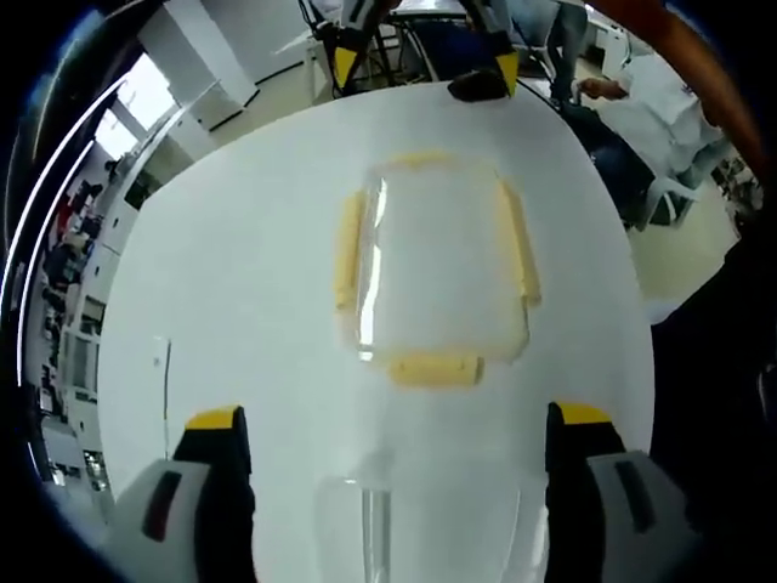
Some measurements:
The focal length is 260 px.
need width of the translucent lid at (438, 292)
The width of the translucent lid at (438, 292) is 13.2 centimetres.
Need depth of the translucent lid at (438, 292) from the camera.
Measured from the camera, the translucent lid at (438, 292) is 20.1 centimetres away.
